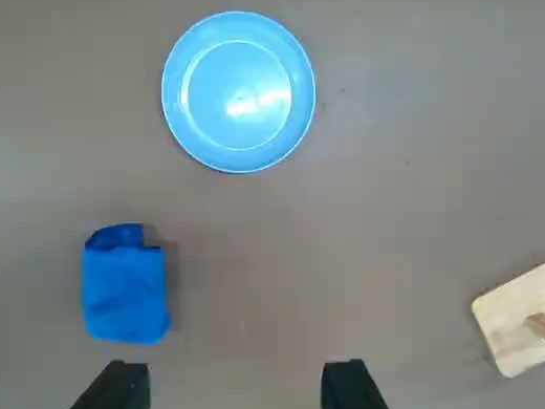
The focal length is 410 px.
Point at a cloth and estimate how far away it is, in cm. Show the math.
Pixel: (126, 285)
Edge pixels: (125, 223), (125, 341)
Size in pixels = 341 - 223 = 118 px
Actual size ~ 17.0 cm
Distance from the camera = focal length * actual size / size in pixels = 410 * 17.0 / 118 = 59.1 cm
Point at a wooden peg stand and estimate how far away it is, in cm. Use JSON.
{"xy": [533, 321], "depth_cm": 61.9}
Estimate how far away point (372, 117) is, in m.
0.555
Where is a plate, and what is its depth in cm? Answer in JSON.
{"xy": [238, 90], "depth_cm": 53.3}
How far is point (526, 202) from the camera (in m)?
0.595
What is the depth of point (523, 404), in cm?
68.4
